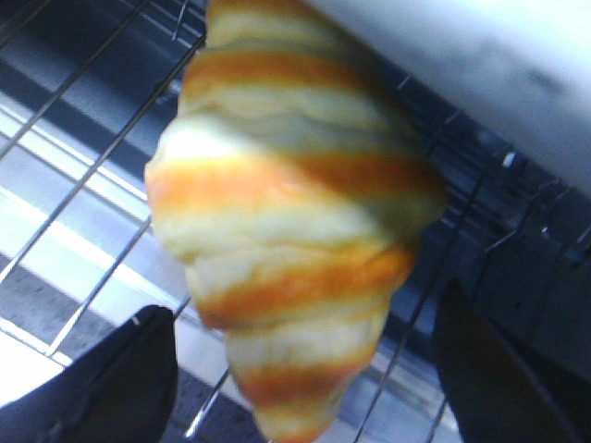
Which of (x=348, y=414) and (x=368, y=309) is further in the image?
(x=348, y=414)

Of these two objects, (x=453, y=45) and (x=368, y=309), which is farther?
(x=368, y=309)

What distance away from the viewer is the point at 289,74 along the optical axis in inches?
4.54

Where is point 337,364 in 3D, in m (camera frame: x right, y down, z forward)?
(0.010, 0.035, 0.113)

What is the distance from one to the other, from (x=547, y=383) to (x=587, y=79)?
0.048 metres

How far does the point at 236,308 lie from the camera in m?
0.110

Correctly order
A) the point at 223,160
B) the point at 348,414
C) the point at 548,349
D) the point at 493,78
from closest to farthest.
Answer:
the point at 493,78 → the point at 223,160 → the point at 348,414 → the point at 548,349

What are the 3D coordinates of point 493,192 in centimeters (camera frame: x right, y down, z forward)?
(10.0, -1.5, 23.2)

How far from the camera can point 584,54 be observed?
0.063 metres

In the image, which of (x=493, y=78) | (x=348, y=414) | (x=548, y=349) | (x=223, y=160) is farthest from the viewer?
(x=548, y=349)

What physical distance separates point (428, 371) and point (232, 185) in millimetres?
133

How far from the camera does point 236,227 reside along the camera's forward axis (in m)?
0.106

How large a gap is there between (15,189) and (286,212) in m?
0.129

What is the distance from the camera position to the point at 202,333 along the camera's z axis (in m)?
0.207

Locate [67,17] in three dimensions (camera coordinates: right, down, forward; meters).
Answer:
(-0.097, -0.087, 0.193)

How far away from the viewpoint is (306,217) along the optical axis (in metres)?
0.104

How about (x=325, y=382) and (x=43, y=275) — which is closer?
(x=325, y=382)

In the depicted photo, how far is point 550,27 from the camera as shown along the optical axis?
0.208ft

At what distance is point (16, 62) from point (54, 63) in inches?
0.52

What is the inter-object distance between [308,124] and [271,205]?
0.076 feet

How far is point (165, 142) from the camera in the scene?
0.117m

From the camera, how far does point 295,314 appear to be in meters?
0.108
